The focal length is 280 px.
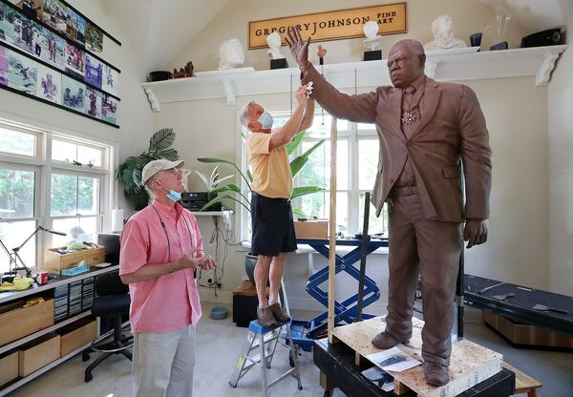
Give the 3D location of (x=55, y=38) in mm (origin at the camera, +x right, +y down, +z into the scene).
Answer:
(-2242, -1555, 2762)

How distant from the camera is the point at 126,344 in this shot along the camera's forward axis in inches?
103

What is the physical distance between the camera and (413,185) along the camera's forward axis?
1247 millimetres

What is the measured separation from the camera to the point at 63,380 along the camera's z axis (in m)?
2.24

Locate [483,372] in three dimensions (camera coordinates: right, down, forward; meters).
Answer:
(0.88, 0.78, 1.27)

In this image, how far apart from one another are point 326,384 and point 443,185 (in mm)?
1519

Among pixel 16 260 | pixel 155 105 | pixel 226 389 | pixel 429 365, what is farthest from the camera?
pixel 155 105

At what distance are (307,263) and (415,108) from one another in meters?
2.74

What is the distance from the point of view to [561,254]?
9.78ft

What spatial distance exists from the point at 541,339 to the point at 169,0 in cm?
552

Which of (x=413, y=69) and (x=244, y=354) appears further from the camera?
(x=244, y=354)

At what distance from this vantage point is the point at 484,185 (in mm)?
1148

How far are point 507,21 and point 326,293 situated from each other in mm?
3659

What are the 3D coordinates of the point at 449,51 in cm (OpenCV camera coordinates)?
(180, -164, 315)

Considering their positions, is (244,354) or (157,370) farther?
(244,354)

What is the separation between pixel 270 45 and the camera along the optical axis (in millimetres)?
3666

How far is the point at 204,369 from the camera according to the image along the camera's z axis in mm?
2379

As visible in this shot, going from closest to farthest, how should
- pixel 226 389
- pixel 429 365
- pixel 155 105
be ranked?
pixel 429 365 → pixel 226 389 → pixel 155 105

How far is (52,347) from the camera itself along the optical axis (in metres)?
2.28

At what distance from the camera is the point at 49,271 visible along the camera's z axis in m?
2.58

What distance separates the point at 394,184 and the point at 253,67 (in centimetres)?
323

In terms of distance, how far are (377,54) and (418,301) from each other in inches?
114

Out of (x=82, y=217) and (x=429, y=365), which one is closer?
(x=429, y=365)
